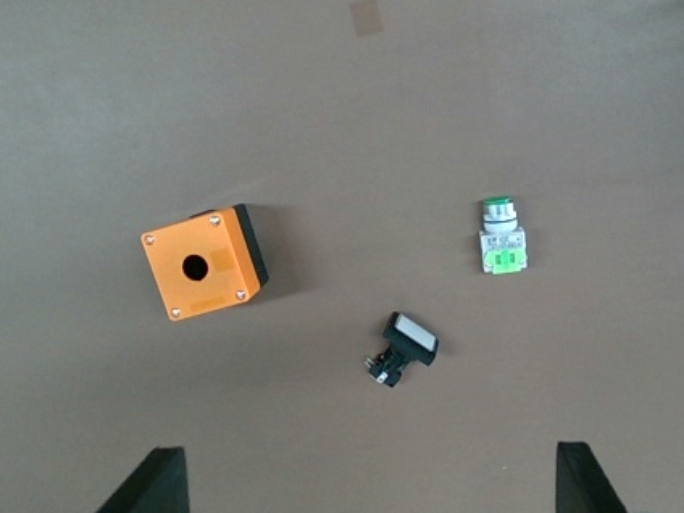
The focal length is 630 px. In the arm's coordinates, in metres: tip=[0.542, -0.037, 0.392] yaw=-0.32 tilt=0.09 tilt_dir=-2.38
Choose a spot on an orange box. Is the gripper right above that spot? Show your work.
Orange box: at (204, 257)
Going straight down, the gripper lands at: (422, 218)
Offset right in the image ≈ -0.174 m
Offset up in the image ≈ -0.019 m
Image right, in the arm's axes = (cos(yaw), sin(yaw)) = (cos(-0.32), sin(-0.32)) = (0.949, -0.315)
Image up, in the arm's axes = (-sin(yaw), cos(yaw)) = (0.315, 0.949)
Move = offset right × image right + offset up × image up = -0.174 × (0.949, -0.315) + (-0.019) × (0.315, 0.949) = (-0.171, 0.037) m
Target = tip + move = (0.542, -0.037) + (-0.171, 0.037) = (0.371, 0.000) m
Length of the move = √((-0.171)² + 0.037²) = 0.175 m
Lined up (within 0.02 m)? 0.175 ≥ 0.02, so no
